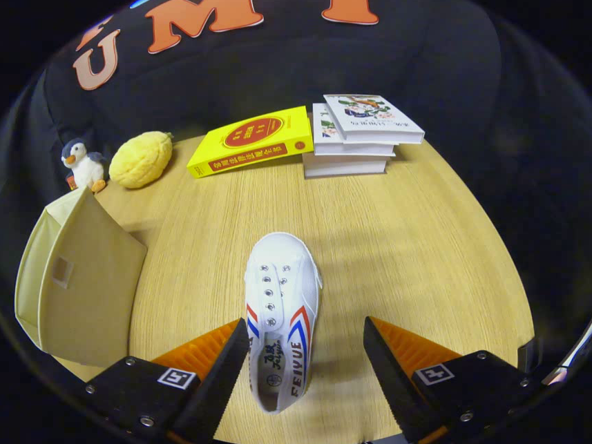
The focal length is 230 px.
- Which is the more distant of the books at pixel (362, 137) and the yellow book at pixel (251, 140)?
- The yellow book
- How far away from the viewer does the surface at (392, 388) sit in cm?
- 6.9 centimeters
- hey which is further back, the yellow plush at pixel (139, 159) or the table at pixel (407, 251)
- The yellow plush
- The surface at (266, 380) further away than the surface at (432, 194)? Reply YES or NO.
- NO
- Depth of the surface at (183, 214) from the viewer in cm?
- 38.5 centimeters
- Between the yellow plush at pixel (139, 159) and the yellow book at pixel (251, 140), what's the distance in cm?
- 26.5 centimeters
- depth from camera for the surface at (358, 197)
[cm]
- 37.0 centimeters
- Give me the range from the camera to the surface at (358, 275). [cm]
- 26.7 centimeters
